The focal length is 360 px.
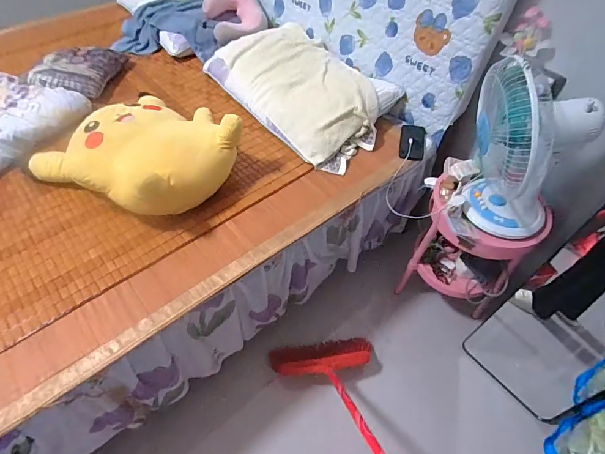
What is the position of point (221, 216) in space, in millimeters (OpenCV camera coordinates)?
(-222, -28, 996)

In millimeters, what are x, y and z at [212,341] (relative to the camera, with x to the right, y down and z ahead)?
(-252, 322, 1014)

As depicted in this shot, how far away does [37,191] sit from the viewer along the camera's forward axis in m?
1.05

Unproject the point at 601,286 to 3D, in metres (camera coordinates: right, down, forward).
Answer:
(1.311, 0.259, 1.587)

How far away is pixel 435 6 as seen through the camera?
3.322 ft

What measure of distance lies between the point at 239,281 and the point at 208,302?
90 millimetres

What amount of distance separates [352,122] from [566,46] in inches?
40.90

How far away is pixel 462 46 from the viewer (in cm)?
100.3

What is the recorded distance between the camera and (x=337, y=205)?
1.02m

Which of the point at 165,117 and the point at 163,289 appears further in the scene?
the point at 165,117

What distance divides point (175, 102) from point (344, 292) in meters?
1.06

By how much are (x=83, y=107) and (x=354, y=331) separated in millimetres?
1427

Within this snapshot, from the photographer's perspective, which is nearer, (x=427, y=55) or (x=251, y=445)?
(x=427, y=55)

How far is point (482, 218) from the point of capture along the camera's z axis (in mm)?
1004

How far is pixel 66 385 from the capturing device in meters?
0.72

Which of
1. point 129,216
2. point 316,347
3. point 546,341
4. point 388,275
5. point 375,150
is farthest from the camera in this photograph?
point 546,341

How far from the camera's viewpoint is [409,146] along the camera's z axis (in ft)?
3.77

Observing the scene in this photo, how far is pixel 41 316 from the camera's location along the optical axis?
81.2 cm

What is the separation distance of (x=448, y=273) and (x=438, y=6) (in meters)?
0.81

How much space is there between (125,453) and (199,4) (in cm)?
184.6

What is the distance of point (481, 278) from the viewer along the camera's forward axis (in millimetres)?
1171

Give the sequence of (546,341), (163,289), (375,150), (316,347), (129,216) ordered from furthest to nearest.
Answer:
(546,341), (316,347), (375,150), (129,216), (163,289)

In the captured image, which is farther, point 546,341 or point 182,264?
point 546,341
